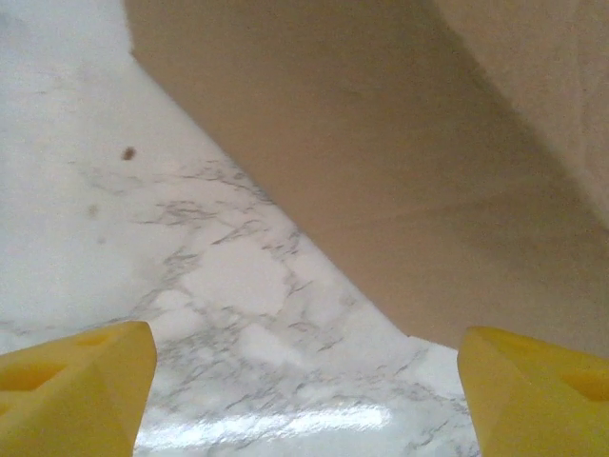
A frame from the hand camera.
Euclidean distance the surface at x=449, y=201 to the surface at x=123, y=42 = 0.195 meters
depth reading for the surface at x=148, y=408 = 0.194 meters
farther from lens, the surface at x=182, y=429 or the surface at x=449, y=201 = the surface at x=182, y=429
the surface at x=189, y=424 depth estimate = 0.200 meters
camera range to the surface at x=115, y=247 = 0.194 meters
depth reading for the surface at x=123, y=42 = 0.202 meters
